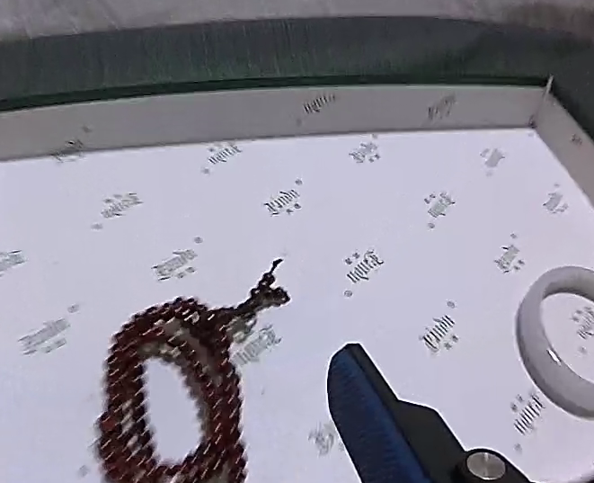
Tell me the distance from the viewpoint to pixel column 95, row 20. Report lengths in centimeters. 38.3 cm
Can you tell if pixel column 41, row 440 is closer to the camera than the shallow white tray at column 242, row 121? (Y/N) Y
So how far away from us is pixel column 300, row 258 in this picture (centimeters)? 22.8 cm
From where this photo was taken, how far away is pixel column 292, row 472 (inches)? 6.6 in
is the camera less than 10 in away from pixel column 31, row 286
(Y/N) Y
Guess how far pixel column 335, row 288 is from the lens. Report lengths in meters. 0.220 m
